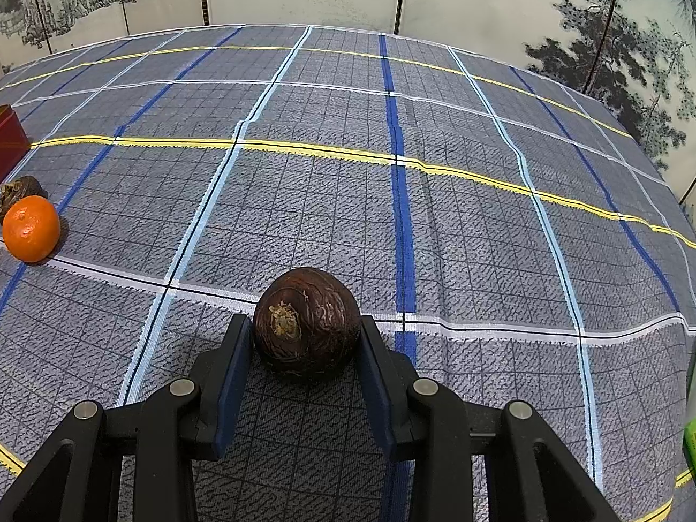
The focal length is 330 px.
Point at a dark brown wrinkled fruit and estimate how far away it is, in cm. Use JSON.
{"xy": [307, 316], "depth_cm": 10.1}
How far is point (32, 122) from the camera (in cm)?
26.5
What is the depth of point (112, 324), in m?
0.126
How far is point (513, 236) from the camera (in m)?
0.159
